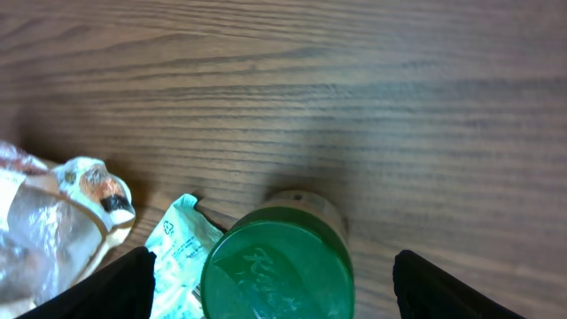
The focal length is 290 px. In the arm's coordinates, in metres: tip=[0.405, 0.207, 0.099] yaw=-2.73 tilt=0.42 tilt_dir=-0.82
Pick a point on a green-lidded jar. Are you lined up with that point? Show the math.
Green-lidded jar: at (278, 276)
Spot straight below the gripper: (289, 242)
Offset right in the image ≈ -0.004 m
Offset up in the image ≈ -0.015 m
Image right, in the arm's axes = (cos(yaw), sin(yaw)) = (cos(-2.73), sin(-2.73)) = (-0.916, -0.400)
Image up, in the arm's axes = (-sin(yaw), cos(yaw)) = (0.400, -0.916)
Move = offset right * image right + offset up * image up = -0.004 * (-0.916, -0.400) + (-0.015) * (0.400, -0.916) = (-0.002, 0.015) m
New position = tip + move = (0.405, 0.207) + (-0.002, 0.015) = (0.403, 0.222) m
Distance to move = sqrt((-0.002)^2 + 0.015^2) = 0.015 m
Lined up (within 0.02 m)? 0.015 < 0.02, so yes
